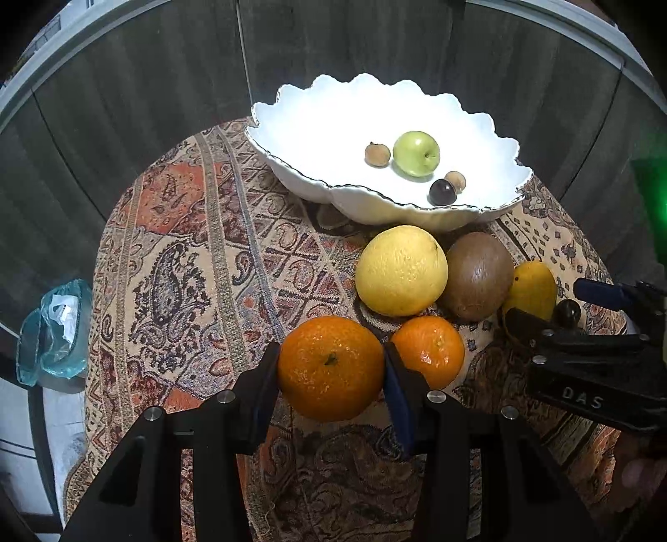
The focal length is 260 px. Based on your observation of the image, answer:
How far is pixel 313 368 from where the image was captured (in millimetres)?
91

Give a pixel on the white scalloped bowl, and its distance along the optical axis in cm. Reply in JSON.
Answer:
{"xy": [292, 109], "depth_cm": 24.7}

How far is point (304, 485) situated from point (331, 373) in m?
0.09

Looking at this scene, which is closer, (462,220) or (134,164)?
(462,220)

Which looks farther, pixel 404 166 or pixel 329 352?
pixel 404 166

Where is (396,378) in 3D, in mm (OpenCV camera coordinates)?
(24, 35, 88)

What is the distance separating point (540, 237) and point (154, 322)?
382 mm

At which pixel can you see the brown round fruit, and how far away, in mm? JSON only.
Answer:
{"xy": [477, 275], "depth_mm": 142}

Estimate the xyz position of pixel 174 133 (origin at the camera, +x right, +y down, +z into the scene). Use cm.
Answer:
(-28.8, -27.8, 35.1)

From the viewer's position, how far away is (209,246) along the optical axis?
20.2 cm

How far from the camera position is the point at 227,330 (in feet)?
0.54

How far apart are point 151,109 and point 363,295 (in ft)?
1.55

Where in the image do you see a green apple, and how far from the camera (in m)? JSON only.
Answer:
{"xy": [416, 153], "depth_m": 0.209}

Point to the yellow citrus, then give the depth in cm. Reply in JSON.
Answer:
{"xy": [401, 271], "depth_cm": 13.3}

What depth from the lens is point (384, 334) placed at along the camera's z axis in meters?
0.17

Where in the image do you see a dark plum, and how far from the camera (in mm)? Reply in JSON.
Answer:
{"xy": [443, 192], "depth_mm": 202}

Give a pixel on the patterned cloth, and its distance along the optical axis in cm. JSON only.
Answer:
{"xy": [187, 267], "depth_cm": 19.0}

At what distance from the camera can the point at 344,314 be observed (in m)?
0.17

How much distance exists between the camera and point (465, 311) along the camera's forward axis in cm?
15.0

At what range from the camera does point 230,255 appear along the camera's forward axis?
198 mm

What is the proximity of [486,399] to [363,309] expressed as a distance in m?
0.11

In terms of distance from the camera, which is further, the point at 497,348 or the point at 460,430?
the point at 497,348

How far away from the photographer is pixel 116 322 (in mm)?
162
